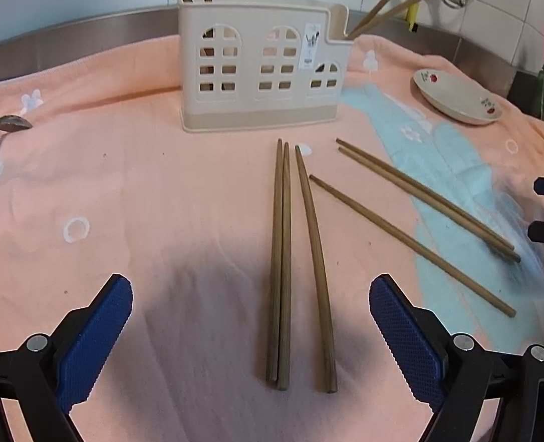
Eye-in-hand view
Input: Tell me the distance from the viewpoint to point column 426, row 256. [m]
Output: 0.240m
Input: Which is more close to camera, point column 352, row 262 or point column 362, row 354?
Output: point column 362, row 354
Input: is the camera less than 0.5m away from point column 484, row 236
(Y/N)
Output: Y
Input: From where this photo was taken, how far away is point column 325, row 162? [m]
Output: 0.309m
Input: Say the depth of point column 411, row 133. [m]
Output: 0.380m
Input: How far from the camera would you say point column 477, row 139 is? [m]
Output: 0.400m
Input: In three-dimensional space, how far apart are point column 411, row 133 and point column 426, row 256? [m]
Output: 0.213m
